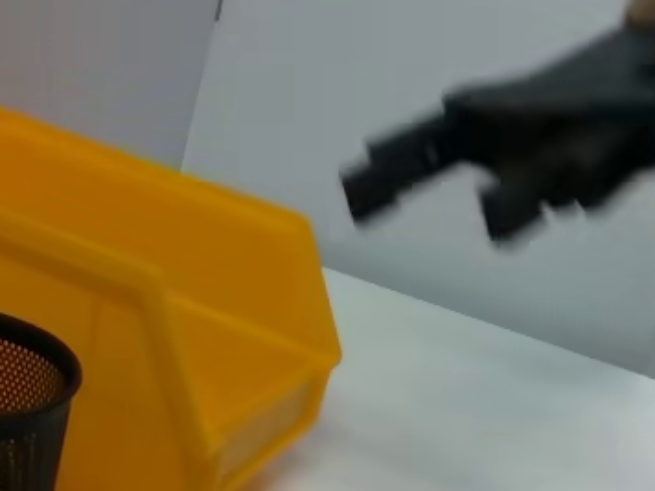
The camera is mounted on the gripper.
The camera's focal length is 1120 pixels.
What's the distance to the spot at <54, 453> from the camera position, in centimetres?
About 34.0 cm

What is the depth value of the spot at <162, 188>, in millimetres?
About 549 mm

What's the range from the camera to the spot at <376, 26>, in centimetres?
About 85.3 cm

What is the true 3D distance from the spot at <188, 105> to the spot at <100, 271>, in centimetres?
About 49.0 cm

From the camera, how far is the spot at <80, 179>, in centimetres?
About 56.5 cm

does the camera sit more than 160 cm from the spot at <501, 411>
No

